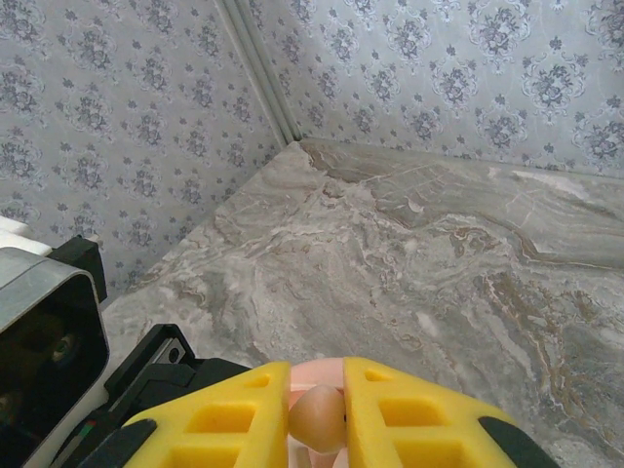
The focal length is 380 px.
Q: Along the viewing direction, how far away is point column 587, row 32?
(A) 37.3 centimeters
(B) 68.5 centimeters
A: A
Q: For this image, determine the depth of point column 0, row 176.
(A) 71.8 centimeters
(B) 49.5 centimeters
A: B
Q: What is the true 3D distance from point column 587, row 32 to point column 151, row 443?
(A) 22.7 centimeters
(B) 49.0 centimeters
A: B
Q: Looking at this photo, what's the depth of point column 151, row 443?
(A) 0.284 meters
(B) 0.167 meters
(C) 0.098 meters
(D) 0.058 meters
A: D
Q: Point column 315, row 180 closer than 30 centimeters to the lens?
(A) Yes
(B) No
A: B
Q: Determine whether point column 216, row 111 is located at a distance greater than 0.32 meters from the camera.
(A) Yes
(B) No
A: A
